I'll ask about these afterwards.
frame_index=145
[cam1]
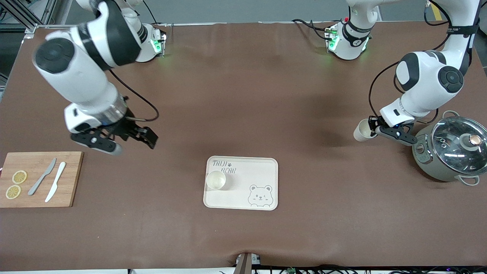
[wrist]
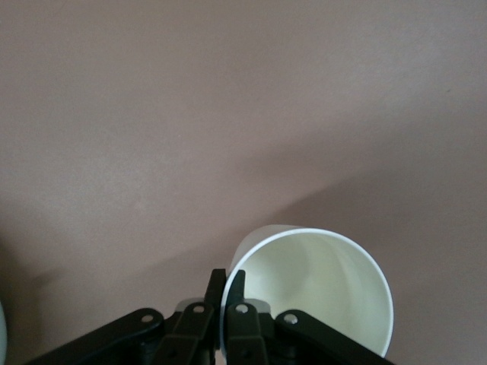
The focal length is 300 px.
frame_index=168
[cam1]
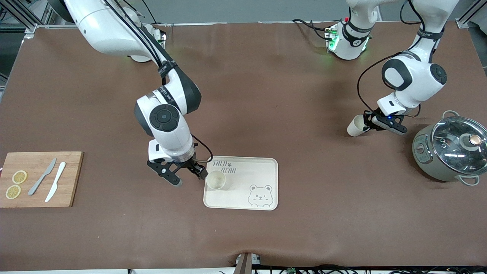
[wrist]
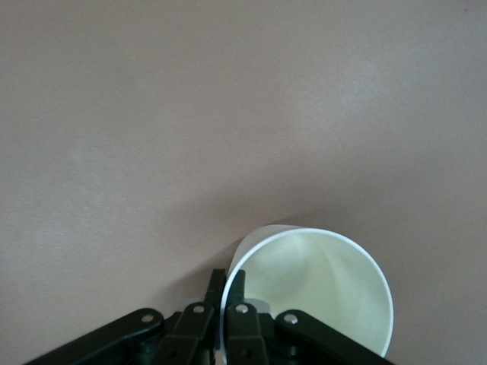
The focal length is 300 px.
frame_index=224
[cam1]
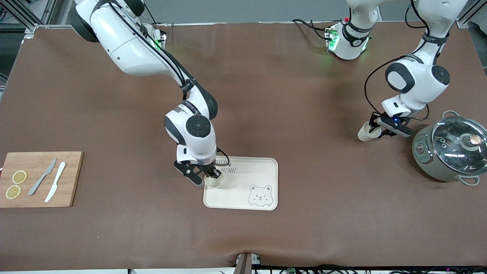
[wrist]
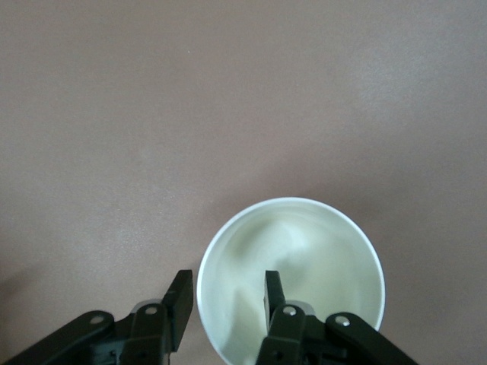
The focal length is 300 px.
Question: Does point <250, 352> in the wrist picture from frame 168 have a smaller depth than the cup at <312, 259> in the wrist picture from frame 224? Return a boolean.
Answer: true

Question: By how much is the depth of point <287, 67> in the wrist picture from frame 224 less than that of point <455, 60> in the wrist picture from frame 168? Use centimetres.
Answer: 3.8 cm

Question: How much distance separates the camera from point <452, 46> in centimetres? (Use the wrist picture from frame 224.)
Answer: 21.7 cm

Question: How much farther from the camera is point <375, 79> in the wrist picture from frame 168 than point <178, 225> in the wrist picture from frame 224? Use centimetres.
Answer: 3.6 cm

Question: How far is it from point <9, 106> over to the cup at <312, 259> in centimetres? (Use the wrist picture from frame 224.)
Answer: 23.9 cm

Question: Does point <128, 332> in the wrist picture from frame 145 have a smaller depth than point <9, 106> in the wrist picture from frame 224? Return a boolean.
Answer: true

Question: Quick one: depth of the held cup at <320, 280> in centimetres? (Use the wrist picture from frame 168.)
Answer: 19.7 cm

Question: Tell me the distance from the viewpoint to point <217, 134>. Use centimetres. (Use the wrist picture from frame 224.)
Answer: 21.0 cm

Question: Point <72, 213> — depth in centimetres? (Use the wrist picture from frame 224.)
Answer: 20.5 cm

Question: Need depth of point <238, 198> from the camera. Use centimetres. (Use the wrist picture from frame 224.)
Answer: 20.7 cm

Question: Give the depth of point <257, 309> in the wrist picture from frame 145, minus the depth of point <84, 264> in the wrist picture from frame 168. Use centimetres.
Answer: -7.4 cm

